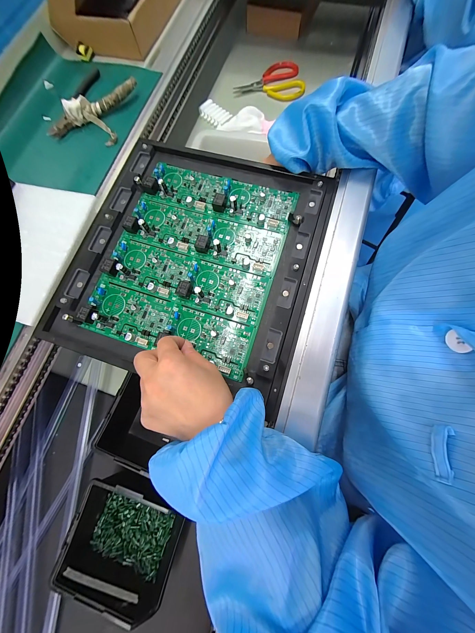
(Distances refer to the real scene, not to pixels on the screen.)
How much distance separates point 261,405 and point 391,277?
0.770 feet

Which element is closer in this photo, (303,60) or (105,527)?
(105,527)

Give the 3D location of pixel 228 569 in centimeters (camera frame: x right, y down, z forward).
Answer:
(-0.7, 19.2, 15.9)

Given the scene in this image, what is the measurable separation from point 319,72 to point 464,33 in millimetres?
294

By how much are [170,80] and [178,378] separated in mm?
516

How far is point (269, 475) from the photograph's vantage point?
14.8 cm

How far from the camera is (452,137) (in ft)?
0.73

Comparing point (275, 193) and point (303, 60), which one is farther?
point (303, 60)

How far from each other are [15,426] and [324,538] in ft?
1.31

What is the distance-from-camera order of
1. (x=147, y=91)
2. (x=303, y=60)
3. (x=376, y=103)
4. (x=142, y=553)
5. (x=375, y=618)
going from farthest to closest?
(x=303, y=60) > (x=147, y=91) > (x=142, y=553) > (x=376, y=103) > (x=375, y=618)

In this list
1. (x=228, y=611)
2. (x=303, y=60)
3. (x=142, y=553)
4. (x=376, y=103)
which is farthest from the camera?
(x=303, y=60)

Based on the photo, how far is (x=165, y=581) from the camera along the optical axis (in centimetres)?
28.0

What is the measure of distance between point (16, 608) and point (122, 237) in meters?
0.53

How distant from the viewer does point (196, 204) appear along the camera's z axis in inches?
12.35

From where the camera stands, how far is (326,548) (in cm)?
17.1

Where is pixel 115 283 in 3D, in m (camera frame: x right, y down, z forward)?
(-0.171, -0.046, 0.295)

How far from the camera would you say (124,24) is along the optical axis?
0.34 m

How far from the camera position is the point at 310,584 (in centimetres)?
14.5

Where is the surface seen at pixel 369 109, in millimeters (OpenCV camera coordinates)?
(161, -252, 257)

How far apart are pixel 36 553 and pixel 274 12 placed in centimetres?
115.2

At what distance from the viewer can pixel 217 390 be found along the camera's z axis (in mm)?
192

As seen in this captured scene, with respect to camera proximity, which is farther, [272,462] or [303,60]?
[303,60]

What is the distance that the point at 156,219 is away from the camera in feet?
1.03
